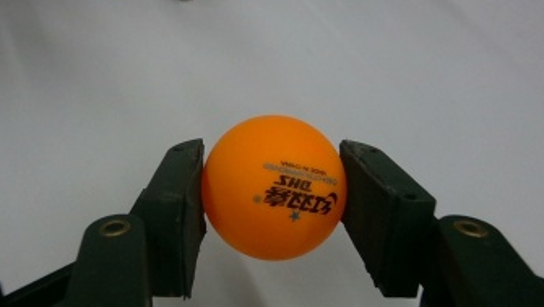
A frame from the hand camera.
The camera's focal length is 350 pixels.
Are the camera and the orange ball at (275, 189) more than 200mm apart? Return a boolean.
false
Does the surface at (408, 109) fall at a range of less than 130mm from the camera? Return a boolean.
false
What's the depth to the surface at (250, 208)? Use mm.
68
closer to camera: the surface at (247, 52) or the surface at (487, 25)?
surface at (247, 52)
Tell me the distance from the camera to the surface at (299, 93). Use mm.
198
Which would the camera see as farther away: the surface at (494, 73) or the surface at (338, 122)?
surface at (494, 73)
